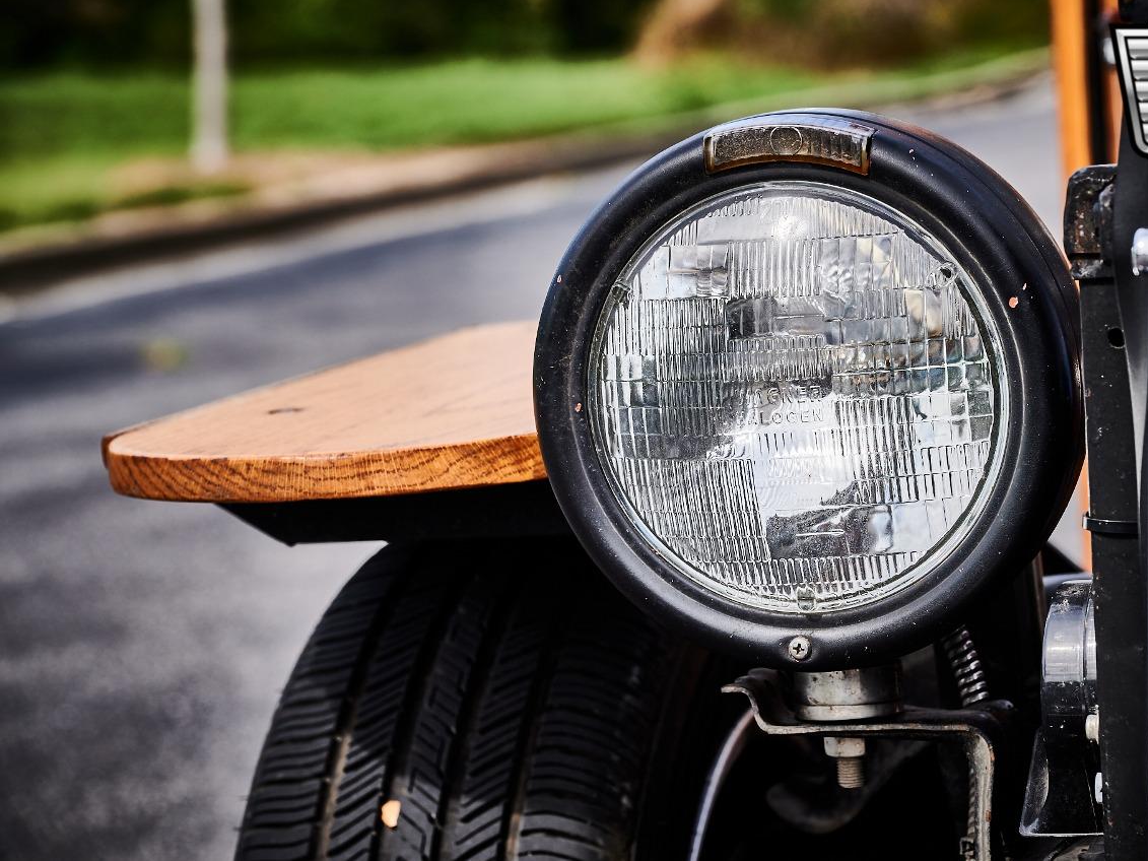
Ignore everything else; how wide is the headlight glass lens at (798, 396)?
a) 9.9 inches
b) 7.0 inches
b
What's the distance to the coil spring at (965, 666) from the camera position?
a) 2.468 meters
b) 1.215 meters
b
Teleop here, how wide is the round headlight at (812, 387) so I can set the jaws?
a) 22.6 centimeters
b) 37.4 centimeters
a
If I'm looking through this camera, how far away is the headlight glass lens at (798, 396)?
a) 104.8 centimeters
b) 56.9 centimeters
a
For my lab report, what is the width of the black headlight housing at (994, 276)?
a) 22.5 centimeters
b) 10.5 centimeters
a
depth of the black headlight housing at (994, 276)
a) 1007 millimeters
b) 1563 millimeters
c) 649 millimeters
a
